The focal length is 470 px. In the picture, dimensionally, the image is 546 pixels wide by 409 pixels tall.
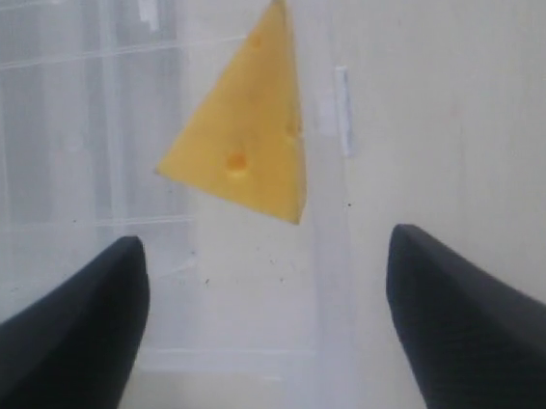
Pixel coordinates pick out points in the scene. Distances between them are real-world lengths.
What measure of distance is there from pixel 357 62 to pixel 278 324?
0.18 meters

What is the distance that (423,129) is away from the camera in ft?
0.88

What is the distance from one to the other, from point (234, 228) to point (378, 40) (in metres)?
0.15

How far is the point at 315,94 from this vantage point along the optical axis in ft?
0.96

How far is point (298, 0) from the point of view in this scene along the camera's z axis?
11.47 inches

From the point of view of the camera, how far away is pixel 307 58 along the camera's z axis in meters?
0.29

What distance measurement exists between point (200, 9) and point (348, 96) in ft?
0.41

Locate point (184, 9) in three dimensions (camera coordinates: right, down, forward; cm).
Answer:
(-6.2, -13.8, 32.8)

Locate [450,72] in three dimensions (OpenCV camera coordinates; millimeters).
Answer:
(96, -72, 258)

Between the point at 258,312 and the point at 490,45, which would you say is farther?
the point at 258,312

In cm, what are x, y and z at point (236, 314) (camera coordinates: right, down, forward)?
(-2.6, 7.8, 34.0)

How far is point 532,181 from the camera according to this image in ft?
0.81

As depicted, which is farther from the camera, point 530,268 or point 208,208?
point 208,208

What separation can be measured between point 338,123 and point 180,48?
13.0 centimetres

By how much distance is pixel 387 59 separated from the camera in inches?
10.70

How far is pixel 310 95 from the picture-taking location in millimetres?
295

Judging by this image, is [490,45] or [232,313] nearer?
[490,45]

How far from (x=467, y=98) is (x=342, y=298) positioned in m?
0.14

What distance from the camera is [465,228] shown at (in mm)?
264

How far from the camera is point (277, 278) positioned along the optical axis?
0.32 metres

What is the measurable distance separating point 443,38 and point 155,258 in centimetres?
25.0
